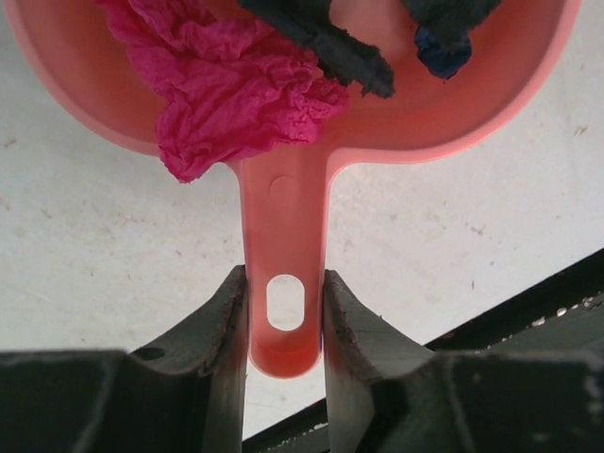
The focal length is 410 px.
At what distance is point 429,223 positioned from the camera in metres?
0.189

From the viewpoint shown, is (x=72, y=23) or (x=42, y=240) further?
(x=42, y=240)

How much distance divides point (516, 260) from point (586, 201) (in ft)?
0.138

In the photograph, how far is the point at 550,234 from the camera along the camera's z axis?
0.194m

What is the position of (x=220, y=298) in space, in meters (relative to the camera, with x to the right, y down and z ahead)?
(-0.022, 0.020, 0.110)

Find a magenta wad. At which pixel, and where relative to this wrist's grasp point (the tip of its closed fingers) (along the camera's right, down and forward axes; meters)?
(232, 84), offset (-0.013, -0.054, -0.048)

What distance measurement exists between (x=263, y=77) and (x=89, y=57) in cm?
5.3

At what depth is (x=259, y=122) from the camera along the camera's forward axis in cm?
10.3

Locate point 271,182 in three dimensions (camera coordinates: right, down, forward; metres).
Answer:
(-0.009, -0.013, 0.117)

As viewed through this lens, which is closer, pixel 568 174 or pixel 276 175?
pixel 276 175

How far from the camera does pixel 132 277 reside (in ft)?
0.707

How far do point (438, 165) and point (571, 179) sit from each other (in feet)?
0.193

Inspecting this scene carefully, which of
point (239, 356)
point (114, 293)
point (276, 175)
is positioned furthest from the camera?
point (114, 293)

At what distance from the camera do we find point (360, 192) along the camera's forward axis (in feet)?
0.584

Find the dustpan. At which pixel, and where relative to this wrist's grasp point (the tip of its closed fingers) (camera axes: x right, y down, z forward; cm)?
(289, 159), offset (0.0, -3.7, -3.6)

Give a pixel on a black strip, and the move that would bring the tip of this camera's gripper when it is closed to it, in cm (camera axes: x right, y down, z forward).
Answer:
(327, 42), offset (1.0, -6.2, -5.3)

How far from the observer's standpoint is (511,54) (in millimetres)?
108

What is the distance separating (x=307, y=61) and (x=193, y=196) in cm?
9.6

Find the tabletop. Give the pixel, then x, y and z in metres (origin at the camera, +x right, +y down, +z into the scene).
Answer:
[35, 216], at (-0.125, -0.005, 0.187)

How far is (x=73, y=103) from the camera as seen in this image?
0.105 m

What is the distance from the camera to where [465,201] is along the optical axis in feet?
0.594
